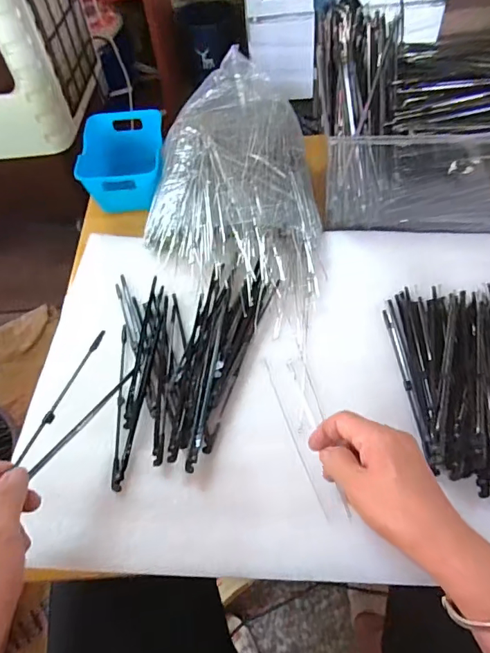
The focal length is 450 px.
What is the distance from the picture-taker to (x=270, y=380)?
445mm

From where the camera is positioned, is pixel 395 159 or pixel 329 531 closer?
pixel 329 531

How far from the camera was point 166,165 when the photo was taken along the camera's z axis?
56.4 cm

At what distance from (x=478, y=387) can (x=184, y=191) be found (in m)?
0.380

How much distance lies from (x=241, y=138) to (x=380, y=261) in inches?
9.74

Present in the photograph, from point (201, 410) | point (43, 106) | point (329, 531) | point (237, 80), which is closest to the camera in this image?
point (329, 531)

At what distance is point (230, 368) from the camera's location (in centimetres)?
44.3

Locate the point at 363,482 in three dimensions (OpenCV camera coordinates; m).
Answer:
(0.085, 0.111, 0.321)

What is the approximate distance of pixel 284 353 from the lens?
46.0 cm

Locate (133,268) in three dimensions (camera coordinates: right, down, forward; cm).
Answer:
(-13.3, -7.0, 53.7)

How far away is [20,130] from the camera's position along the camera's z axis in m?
0.959

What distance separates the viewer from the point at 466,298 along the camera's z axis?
475mm

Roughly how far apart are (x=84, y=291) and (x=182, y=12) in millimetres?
1668

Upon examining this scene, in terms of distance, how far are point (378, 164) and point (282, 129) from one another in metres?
0.161

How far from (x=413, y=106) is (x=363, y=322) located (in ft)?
0.795

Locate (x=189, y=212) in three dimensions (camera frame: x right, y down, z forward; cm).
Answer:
(-6.5, -13.4, 52.7)

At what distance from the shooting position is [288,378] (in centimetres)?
44.4

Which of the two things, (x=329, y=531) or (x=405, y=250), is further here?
(x=405, y=250)

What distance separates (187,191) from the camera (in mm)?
538

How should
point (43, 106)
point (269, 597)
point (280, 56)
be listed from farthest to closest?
point (280, 56) → point (43, 106) → point (269, 597)

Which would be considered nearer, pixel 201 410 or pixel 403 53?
pixel 201 410

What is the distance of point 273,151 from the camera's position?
1.917 ft

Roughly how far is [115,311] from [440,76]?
1.449ft
